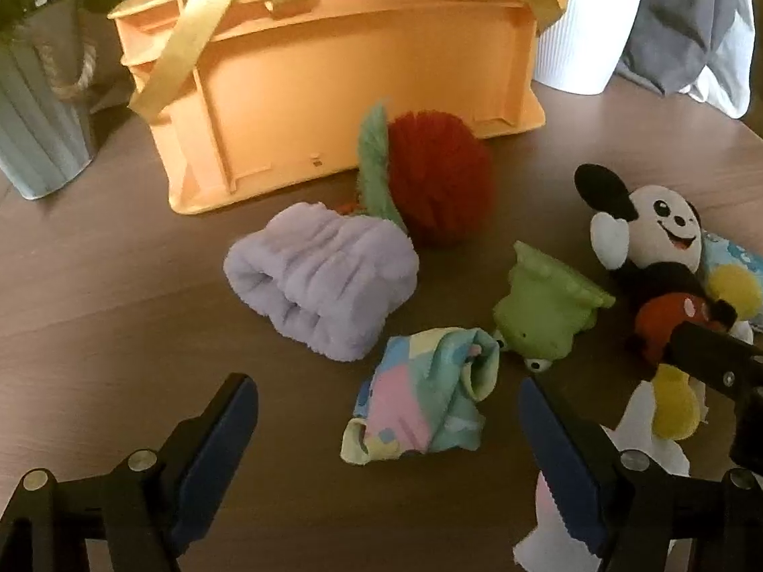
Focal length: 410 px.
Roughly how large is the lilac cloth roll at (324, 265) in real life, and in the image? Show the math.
Actual size ≈ 6.6 cm
Endpoints: (276, 331), (362, 215)
Size in the image = √((362 - 276)² + (331 - 215)²) = 144 px
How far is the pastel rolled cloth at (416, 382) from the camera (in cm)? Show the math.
Actual size ≈ 4.3 cm
Endpoints: (410, 335), (427, 453)
Size in the image = √((427 - 410)² + (453 - 335)²) = 119 px
Depth = focal length · actual size / size in the image = 410 · 4.3 / 119 = 14.8 cm
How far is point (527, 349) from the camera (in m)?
0.17
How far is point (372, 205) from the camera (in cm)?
20.1
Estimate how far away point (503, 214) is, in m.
0.25
